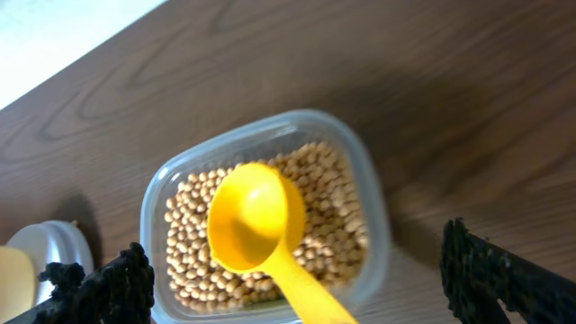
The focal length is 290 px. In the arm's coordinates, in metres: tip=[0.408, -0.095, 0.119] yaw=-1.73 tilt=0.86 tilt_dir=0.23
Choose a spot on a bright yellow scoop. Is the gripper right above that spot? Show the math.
Bright yellow scoop: pixel (256, 217)
Spot straight below the gripper: (343, 267)
Gap right in the image ≈ -0.057 m
Gap up in the image ≈ 0.030 m
Image right, in the arm's axes = (cos(yaw), sin(yaw)) = (cos(-1.73), sin(-1.73)) = (-0.159, -0.987)
Image up, in the arm's axes = (-sin(yaw), cos(yaw)) = (0.987, -0.159)
Move = gap right × image right + gap up × image up = -0.057 × (-0.159, -0.987) + 0.030 × (0.987, -0.159) = (0.039, 0.051) m
Goal = tip + move = (0.408, -0.095) + (0.039, 0.051) = (0.447, -0.044) m
Length of the move = √(0.039² + 0.051²) = 0.064 m
Lined up (within 0.02 m)? 0.064 ≥ 0.02, so no
